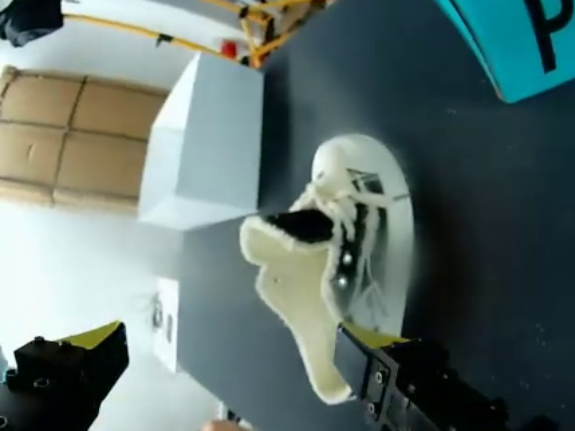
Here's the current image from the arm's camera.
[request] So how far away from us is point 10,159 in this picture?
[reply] Estimated at 91.0 cm.
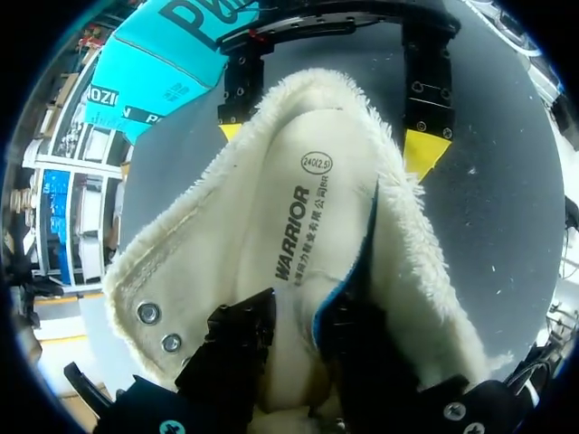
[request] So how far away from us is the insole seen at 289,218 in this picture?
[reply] Estimated at 9.8 cm.
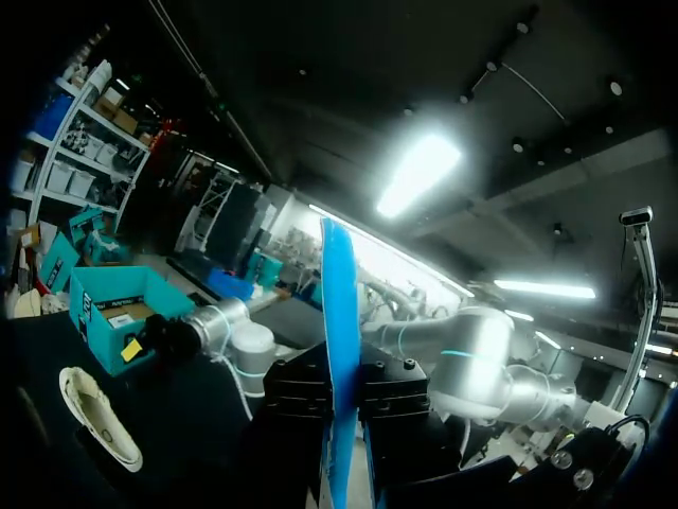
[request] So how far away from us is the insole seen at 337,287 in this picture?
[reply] Estimated at 8.8 cm.
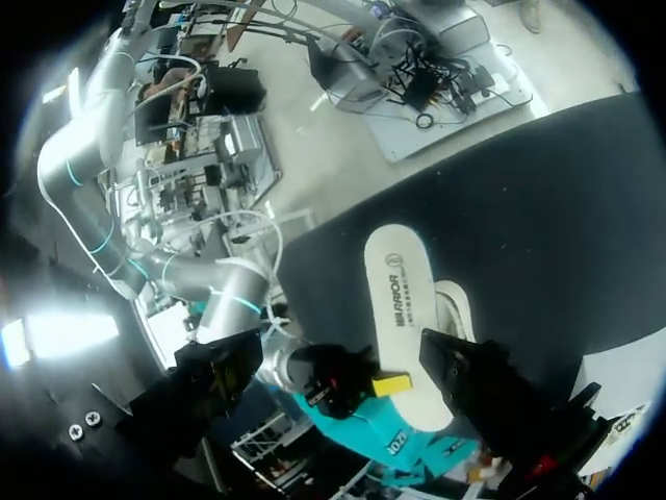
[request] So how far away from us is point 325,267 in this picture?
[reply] Estimated at 52.2 cm.
